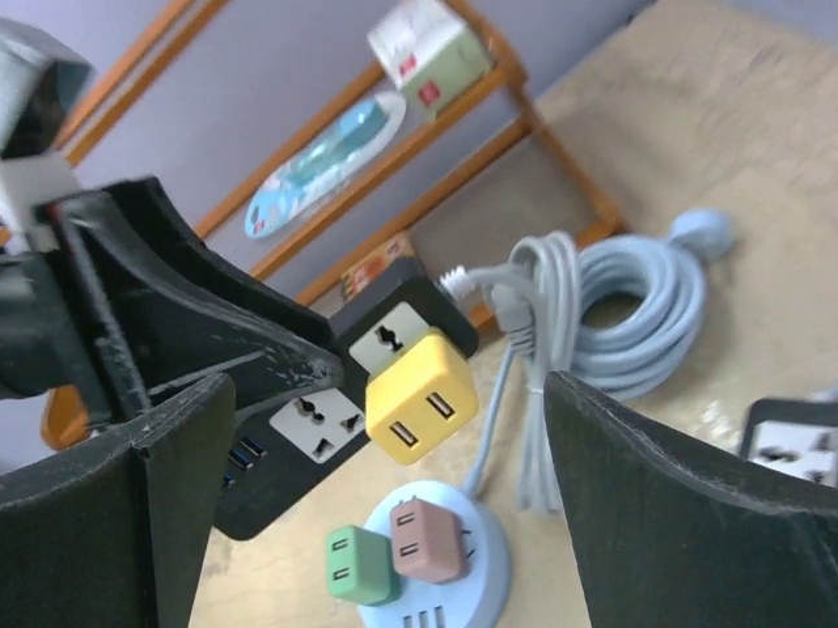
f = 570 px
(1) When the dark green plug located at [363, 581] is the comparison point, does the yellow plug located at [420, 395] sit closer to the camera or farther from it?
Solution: Closer.
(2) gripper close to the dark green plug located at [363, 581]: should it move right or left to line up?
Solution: Left.
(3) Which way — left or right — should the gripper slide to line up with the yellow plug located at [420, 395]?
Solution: Right.
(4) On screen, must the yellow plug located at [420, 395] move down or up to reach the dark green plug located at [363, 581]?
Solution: Down.
